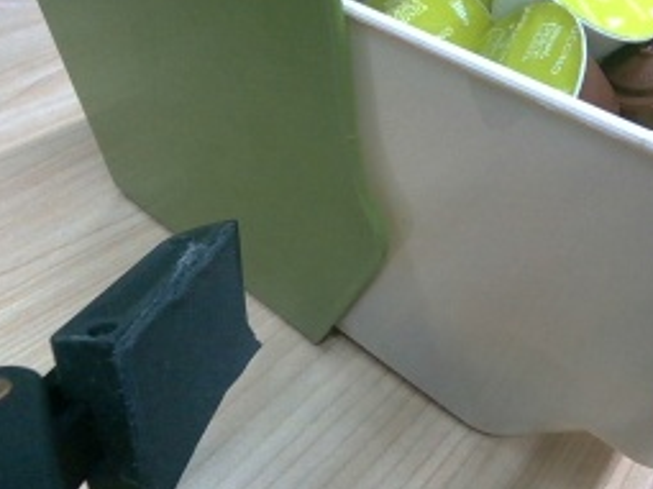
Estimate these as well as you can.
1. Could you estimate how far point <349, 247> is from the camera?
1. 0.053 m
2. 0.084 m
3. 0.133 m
3. 0.133 m
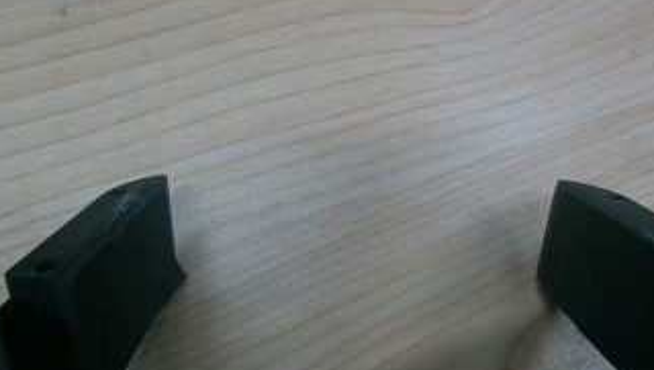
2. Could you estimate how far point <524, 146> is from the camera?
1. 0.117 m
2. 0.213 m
1. 0.117 m
